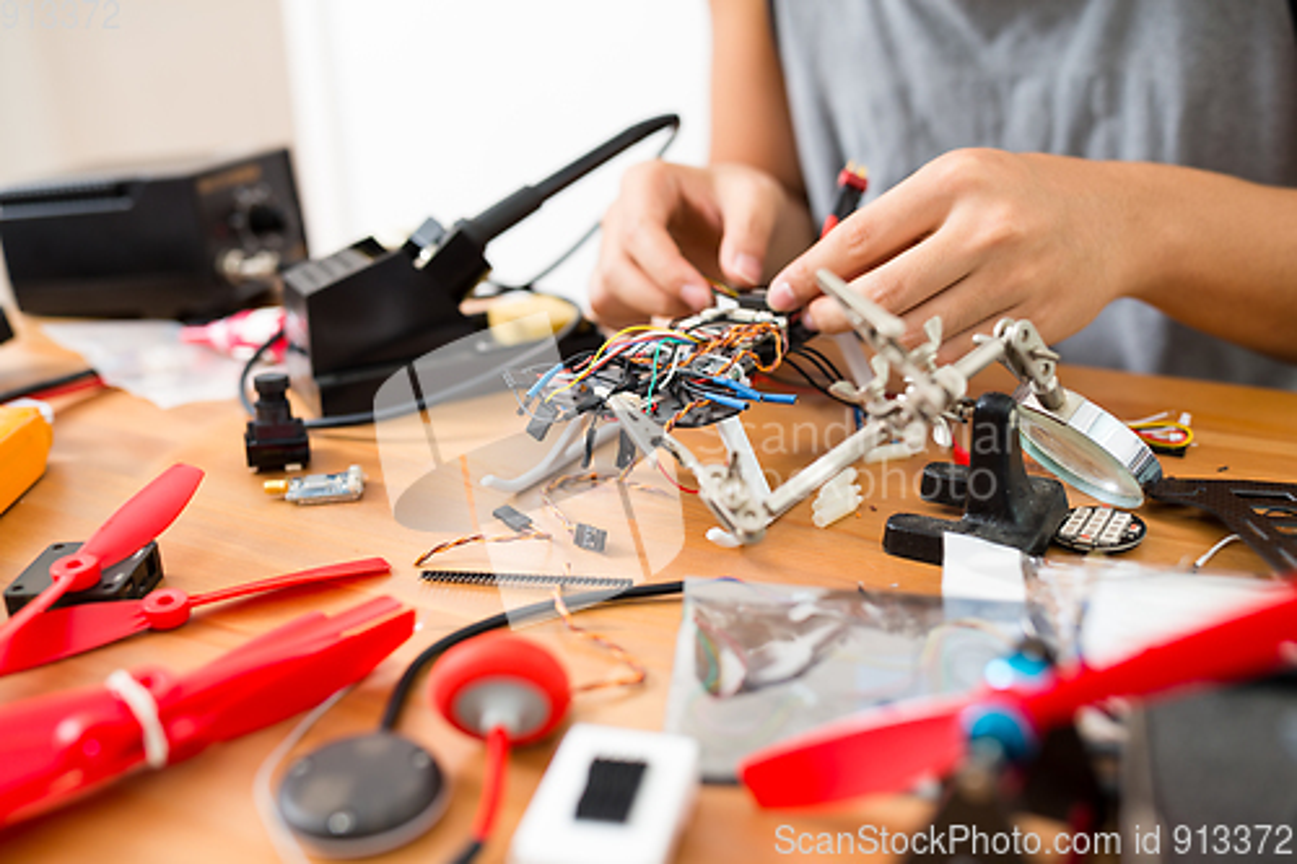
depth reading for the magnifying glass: 0.453 m
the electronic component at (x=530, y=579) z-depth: 0.420 m
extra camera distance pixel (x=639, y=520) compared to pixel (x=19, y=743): 0.147 m
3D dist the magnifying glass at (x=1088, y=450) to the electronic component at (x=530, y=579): 0.228 m
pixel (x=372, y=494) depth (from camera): 0.494 m
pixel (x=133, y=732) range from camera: 0.319 m
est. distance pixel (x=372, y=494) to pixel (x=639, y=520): 0.123 m
